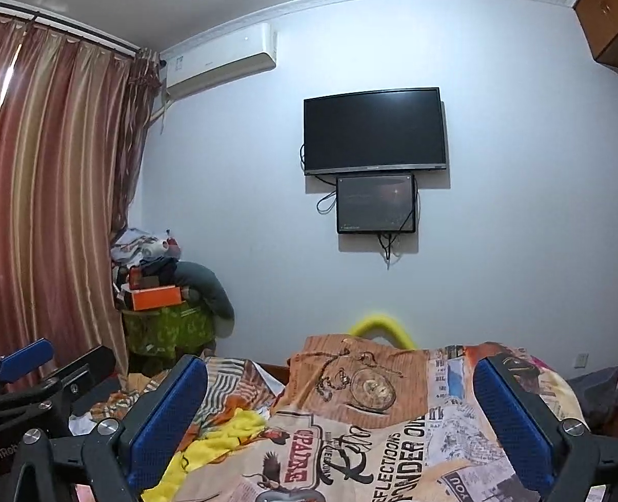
> Given the surface at (534, 114) and the surface at (226, 65), return the one closer to the camera.
The surface at (534, 114).
> Estimate how far from the lens the surface at (546, 262) is. No need to be exact.
Approx. 4 feet.
> Looking at this photo, what's the depth of the surface at (438, 220)? No need to be exact.
Approx. 5 feet.
> Between the surface at (193, 303) and the surface at (546, 262), what's the distance? No need to be exact.
Approx. 7 feet.
